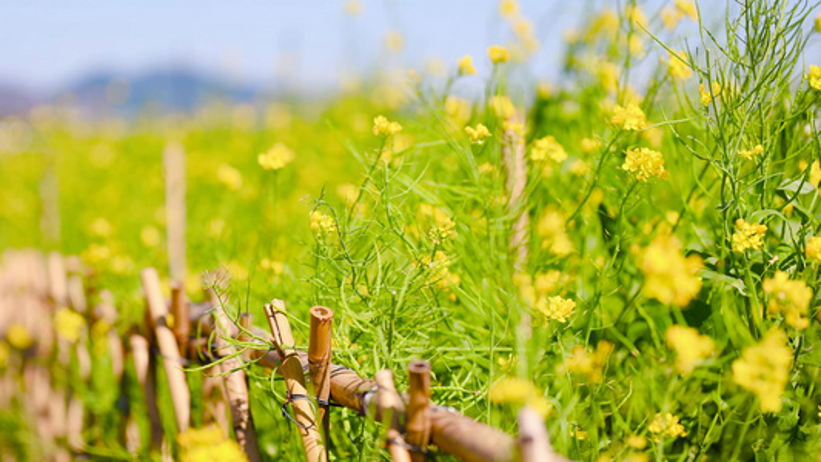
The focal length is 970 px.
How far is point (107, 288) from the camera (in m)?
1.74
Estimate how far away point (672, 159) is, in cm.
132.5
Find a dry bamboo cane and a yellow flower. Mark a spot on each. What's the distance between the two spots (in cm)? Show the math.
Dry bamboo cane: at (167, 348), depth ≈ 132.2 cm
Yellow flower: at (766, 370), depth ≈ 83.7 cm
Offset in the image plane ≈ 63.8 cm
Depth offset = 132.2 − 83.7 = 48.5 cm
Total distance = √(offset in the image plane² + depth offset²) = √(63.8² + 48.5²) = 80.1 cm
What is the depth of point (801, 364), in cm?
98.8
